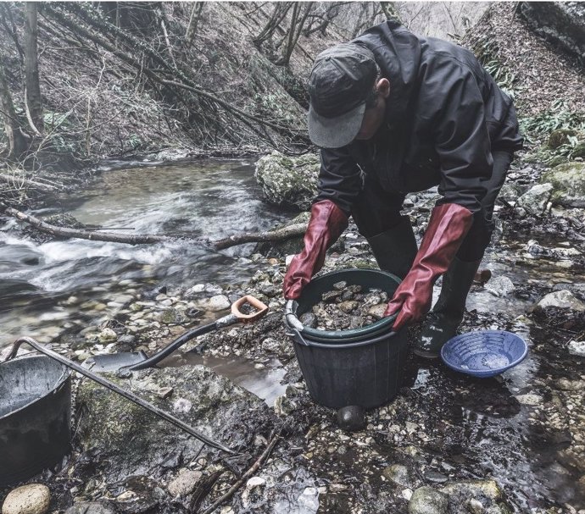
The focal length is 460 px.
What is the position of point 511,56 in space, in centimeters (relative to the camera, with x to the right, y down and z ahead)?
(546, -500, 1138)

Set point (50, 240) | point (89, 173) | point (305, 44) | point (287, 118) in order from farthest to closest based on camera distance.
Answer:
point (305, 44) > point (287, 118) > point (89, 173) > point (50, 240)

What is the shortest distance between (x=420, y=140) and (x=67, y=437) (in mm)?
2143

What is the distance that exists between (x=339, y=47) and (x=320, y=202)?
2.74 ft

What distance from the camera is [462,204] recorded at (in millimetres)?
2006

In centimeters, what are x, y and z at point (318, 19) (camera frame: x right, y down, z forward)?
(92, -846, 1630)

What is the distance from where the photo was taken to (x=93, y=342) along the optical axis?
3.29 metres

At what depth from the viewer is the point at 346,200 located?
2561 millimetres

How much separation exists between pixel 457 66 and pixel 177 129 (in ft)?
26.7

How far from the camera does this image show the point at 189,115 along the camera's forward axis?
29.8 feet

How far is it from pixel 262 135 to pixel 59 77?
13.1 feet

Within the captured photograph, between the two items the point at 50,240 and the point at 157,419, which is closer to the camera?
the point at 157,419

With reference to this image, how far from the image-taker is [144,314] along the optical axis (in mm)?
3684

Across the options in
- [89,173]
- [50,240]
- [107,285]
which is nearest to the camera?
[107,285]

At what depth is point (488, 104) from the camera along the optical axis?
2365 mm

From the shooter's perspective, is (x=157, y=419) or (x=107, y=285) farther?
(x=107, y=285)

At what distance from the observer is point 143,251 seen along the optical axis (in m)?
5.01

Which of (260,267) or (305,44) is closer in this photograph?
(260,267)

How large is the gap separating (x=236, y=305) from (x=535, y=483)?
5.95 ft

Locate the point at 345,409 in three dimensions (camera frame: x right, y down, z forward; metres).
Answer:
(0.25, 0.73, 2.20)

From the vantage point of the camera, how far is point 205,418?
2262mm

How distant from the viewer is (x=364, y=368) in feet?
6.88

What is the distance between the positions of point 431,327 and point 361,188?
92 centimetres
